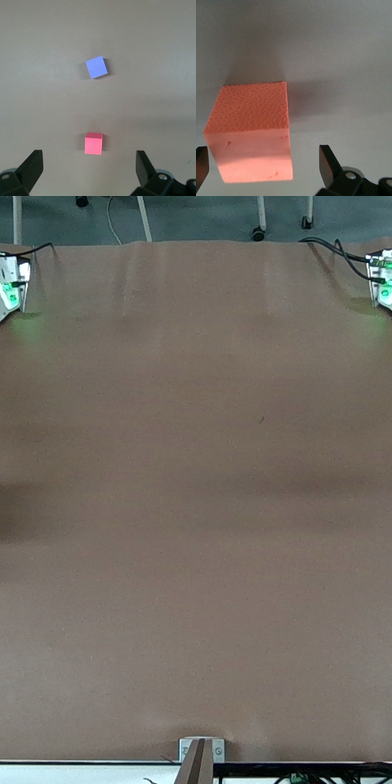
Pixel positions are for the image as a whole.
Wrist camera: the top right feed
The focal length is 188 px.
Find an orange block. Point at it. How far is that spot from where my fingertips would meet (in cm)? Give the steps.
Where the fingertips would meet: at (263, 148), depth ~ 16.4 cm
Orange block: at (250, 123), depth ~ 13.3 cm
Ahead = object depth - fingertip depth = 13.3 - 16.4 = -3.1 cm
Right of the fingertips ~ -0.7 cm
Down from the fingertips ~ -2.9 cm
Distance = sqrt(ahead**2 + right**2 + down**2) = sqrt((-3.1)**2 + (-0.7)**2 + (-2.9)**2) = 4.3 cm
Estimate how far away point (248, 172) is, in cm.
15.1
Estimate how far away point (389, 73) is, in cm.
17.1
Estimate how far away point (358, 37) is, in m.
0.15
